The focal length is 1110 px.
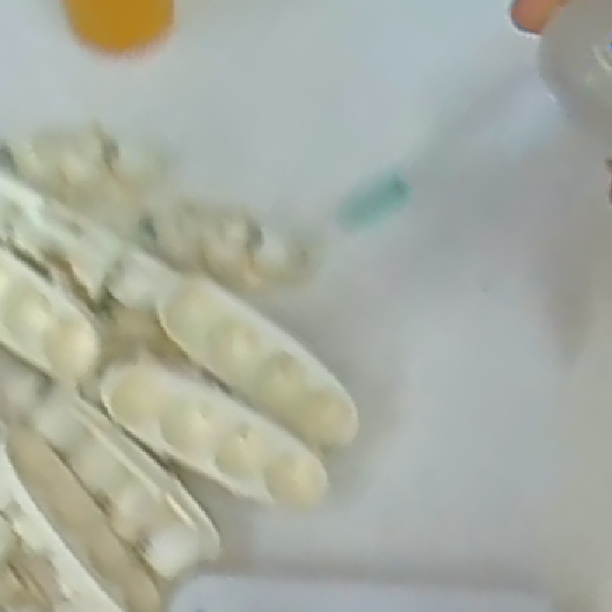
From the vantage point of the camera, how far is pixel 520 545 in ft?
1.016

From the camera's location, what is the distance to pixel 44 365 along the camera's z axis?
12.47 inches

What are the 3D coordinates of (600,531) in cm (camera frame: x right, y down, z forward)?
(8.3, 6.4, 31.0)

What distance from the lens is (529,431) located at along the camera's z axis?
0.322 metres

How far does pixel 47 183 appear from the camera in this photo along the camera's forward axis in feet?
1.175

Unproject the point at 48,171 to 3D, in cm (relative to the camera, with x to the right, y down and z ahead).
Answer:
(-8.2, -4.2, 35.7)

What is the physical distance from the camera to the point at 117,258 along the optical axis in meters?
0.310

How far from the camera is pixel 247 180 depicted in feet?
1.403

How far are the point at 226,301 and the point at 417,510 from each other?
8.0cm

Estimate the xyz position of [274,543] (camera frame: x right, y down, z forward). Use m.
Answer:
(-0.009, 0.066, 0.305)

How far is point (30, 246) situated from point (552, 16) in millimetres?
152

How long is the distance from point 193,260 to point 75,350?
5.0cm

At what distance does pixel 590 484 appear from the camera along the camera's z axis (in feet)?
1.035

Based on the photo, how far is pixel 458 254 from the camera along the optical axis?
1.137 feet

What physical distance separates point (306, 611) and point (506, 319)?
0.370 ft

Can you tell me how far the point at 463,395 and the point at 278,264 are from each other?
0.069m

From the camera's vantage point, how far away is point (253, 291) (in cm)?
34.2

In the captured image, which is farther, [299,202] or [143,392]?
[299,202]

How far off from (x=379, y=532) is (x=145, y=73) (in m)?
0.204
